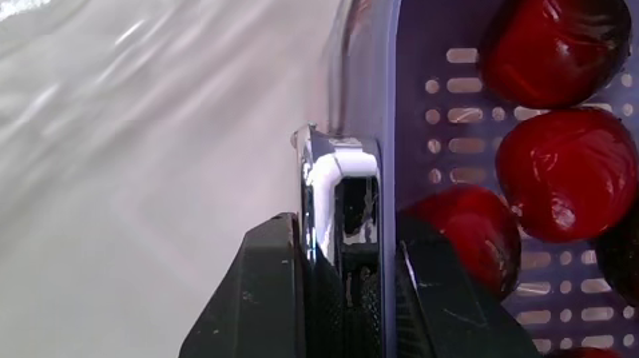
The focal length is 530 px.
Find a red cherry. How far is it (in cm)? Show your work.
Pixel: (567, 163)
Edges: (549, 112), (591, 237)
Apparent size = √((591 - 549)² + (237 - 112)²) = 132 px
Real size ≈ 3.1 cm
Depth = focal length · real size / apparent size = 530 · 3.1 / 132 = 12.4 cm
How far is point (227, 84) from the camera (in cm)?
16.2
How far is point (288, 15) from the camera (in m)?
0.16
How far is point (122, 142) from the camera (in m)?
0.16
